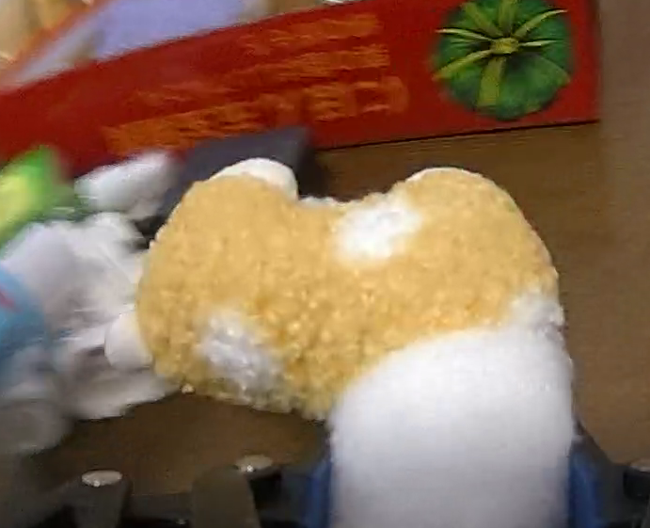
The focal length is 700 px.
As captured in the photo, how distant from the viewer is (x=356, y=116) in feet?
0.989

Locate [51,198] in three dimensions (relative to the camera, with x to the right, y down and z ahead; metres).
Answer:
(-0.125, -0.029, 0.300)

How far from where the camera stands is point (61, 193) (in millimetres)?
300

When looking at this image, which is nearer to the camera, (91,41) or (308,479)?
(308,479)

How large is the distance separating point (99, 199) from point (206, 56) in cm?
7.7

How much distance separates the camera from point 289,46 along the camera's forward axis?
0.285 metres

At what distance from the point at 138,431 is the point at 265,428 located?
0.046 m

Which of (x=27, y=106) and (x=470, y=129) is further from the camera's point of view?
(x=27, y=106)

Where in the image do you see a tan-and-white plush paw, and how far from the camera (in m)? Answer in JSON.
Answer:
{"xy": [395, 306], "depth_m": 0.130}

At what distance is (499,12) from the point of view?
0.828 feet

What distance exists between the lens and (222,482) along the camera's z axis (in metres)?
0.094

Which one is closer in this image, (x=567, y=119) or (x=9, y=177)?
(x=567, y=119)

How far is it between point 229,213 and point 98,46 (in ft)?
1.171

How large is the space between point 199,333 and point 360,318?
0.037 metres

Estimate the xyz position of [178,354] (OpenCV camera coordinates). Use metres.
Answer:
(-0.032, 0.019, 0.150)

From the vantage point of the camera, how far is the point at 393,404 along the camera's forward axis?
0.114 meters

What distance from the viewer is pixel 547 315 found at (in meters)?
0.129

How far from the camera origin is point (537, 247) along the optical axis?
0.453 feet
